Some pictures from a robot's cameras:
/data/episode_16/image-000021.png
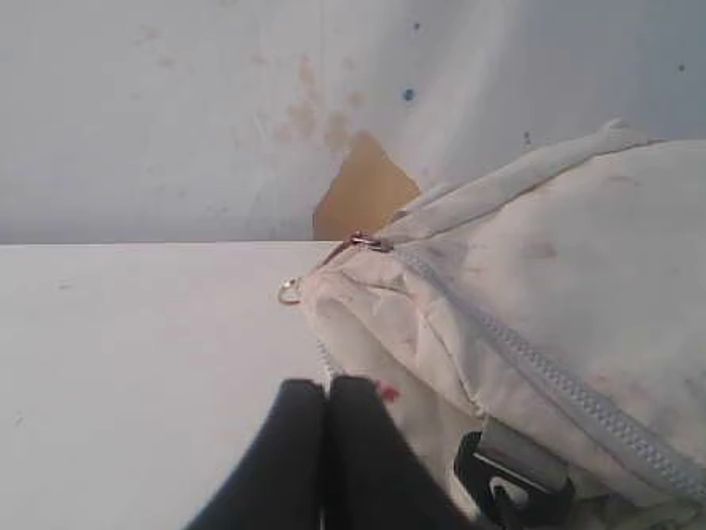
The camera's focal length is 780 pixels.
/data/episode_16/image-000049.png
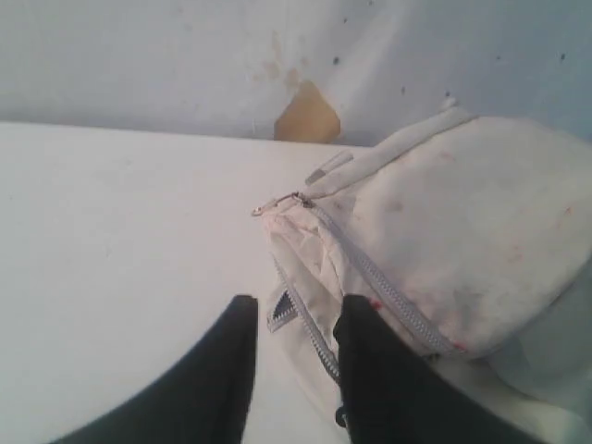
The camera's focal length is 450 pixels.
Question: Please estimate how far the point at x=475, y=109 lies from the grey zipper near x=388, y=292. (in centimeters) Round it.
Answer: 51 cm.

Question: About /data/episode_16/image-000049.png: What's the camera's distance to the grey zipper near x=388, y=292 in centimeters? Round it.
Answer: 37 cm.

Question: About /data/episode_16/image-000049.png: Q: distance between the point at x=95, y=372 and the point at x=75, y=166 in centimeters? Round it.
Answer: 36 cm.

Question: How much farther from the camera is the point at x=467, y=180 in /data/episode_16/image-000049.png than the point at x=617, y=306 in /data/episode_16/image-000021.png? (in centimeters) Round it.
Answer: 9 cm.

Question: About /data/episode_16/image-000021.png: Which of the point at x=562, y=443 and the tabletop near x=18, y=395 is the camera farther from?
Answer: The tabletop near x=18, y=395.

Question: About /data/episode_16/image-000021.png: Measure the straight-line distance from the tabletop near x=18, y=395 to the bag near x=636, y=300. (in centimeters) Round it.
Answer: 40 cm.

